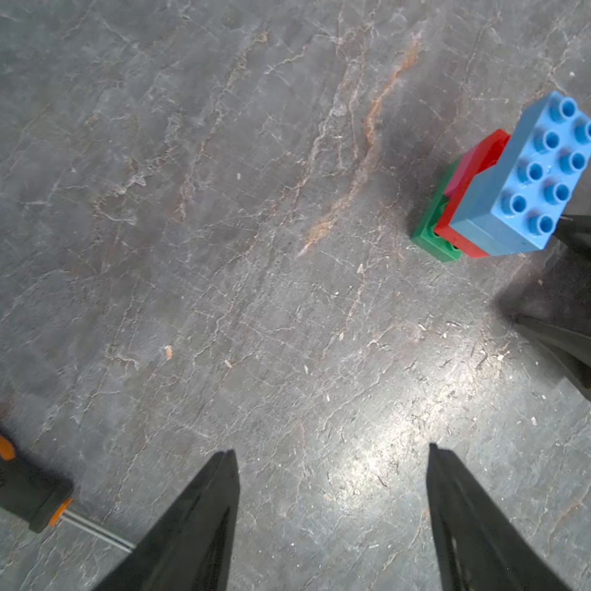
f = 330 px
The green brick located at [423, 230]: how do the jaws need to move on all three axes to get there? Roughly is fine. Spell it out.
Answer:
Right: three inches; up: one inch; forward: six inches.
If the end effector travels 1 inch straight along where it's pointed, does it stop short of the short blue brick located at [518, 195]?
Answer:
Yes.
how far left or right do the fingers have to go to be in line with the short blue brick located at [518, 195]
Roughly is fine. Spell it out.
Answer:
Right: three inches.
How far above or below the gripper's pointing line does the short blue brick located at [518, 195] sit in the in-hand camera? Roughly is fine. Spell it out.
Answer:
Up: two inches.
